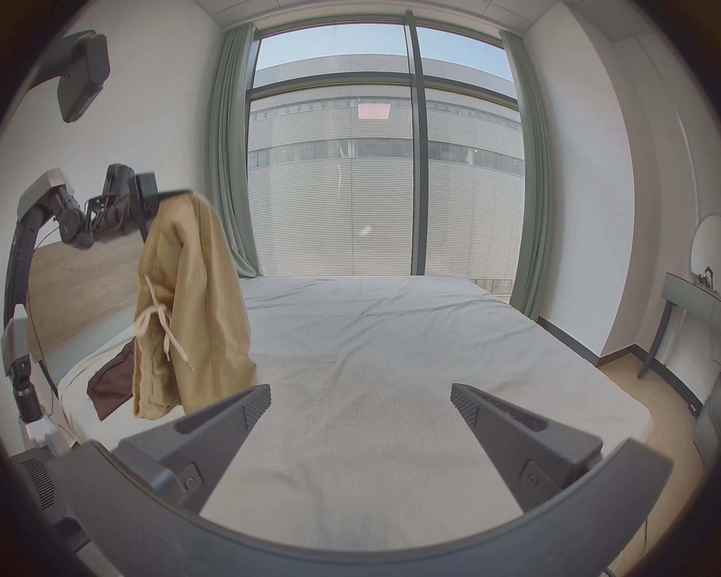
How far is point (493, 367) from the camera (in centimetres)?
45.8

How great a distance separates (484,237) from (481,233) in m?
0.049

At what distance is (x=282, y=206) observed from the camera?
1.463m

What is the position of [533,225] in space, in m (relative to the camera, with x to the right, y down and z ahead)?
(1.373, -0.503, 1.183)

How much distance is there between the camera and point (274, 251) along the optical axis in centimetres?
156.4

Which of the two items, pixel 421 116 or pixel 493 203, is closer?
pixel 421 116

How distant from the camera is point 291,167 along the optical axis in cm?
136.8

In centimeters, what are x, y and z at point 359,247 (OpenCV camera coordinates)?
(-0.2, -33.4, 155.4)

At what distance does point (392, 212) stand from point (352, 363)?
1.281 meters

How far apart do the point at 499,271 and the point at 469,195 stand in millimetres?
690

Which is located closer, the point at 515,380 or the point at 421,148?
the point at 515,380

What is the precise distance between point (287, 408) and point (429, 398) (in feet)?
1.029

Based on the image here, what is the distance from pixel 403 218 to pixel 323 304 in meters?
0.993

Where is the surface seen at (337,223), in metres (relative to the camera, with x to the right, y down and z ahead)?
(-0.182, -0.521, 1.504)

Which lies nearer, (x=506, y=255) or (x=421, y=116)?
(x=421, y=116)

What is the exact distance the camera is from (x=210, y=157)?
1093 mm

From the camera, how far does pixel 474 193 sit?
130.9 cm

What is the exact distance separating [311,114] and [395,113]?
0.683m

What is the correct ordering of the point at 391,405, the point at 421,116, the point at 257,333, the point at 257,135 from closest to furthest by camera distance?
the point at 391,405
the point at 257,333
the point at 421,116
the point at 257,135

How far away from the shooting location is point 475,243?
4.666 feet

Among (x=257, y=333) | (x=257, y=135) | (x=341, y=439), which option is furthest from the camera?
(x=257, y=135)

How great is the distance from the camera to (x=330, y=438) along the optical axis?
0.306 m

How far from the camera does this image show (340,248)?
1559 millimetres
